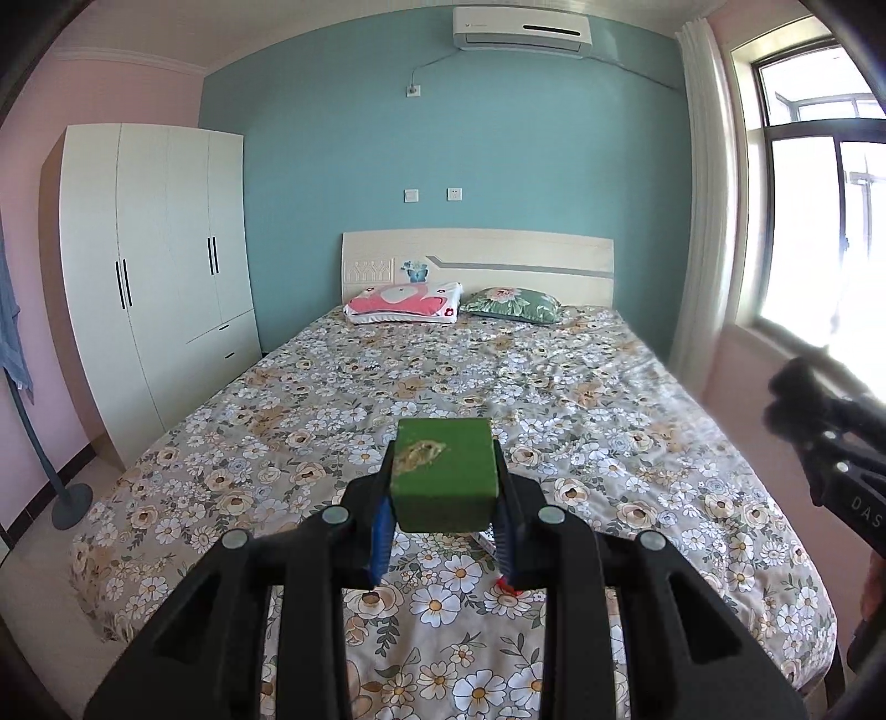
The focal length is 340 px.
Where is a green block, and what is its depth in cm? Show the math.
Position in the image: (444, 478)
Opposite edges: (391, 475), (496, 475)
Apparent span = 496 − 391 = 105 px
Physical span ≈ 3.0 cm
Distance from the camera = focal length × physical span / apparent span = 340 × 3.0 / 105 = 9.7 cm
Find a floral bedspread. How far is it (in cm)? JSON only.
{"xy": [588, 416], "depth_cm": 96.7}
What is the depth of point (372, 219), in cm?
209.8
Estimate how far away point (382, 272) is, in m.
2.153
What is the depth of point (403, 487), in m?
0.090
